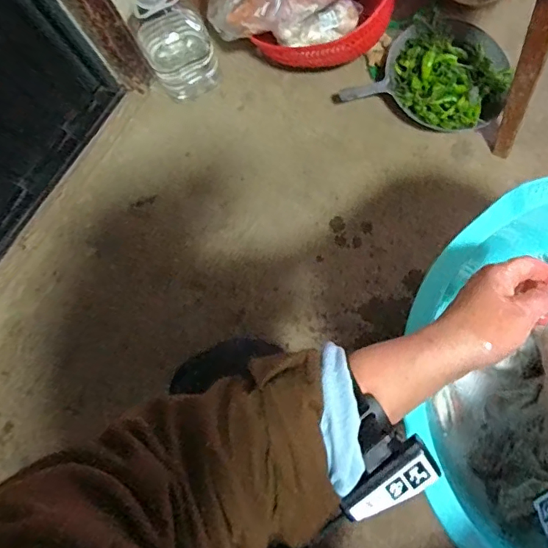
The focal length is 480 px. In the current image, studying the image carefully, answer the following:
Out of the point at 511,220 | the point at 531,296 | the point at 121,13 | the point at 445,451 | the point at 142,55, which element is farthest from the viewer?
the point at 142,55

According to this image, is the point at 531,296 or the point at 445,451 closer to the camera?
the point at 531,296

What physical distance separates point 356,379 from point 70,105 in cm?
76.5

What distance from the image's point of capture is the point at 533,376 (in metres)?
0.489

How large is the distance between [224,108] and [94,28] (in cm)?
25.3

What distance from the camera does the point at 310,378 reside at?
0.319 meters

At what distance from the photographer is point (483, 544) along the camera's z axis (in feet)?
1.250

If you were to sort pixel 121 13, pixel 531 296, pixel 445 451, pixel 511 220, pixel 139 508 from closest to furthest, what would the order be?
1. pixel 139 508
2. pixel 531 296
3. pixel 511 220
4. pixel 445 451
5. pixel 121 13

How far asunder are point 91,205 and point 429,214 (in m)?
0.616

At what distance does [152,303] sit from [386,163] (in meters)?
0.489

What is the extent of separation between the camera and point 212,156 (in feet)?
3.066

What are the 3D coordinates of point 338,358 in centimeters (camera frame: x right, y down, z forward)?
(4.5, 5.6, 33.7)

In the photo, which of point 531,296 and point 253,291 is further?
point 253,291

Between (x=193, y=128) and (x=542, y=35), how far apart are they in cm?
63.5

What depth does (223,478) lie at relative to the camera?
318 millimetres

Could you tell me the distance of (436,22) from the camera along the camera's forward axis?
0.817 metres

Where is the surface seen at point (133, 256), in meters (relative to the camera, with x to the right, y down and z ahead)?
(-0.245, -0.037, 0.918)

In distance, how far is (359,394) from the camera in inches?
12.75

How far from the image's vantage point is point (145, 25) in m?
0.836

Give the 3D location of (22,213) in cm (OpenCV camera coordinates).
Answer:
(-41.8, -11.0, 89.0)

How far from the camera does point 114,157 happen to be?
36.63 inches

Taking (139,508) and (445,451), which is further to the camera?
(445,451)

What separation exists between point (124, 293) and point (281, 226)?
0.296 m
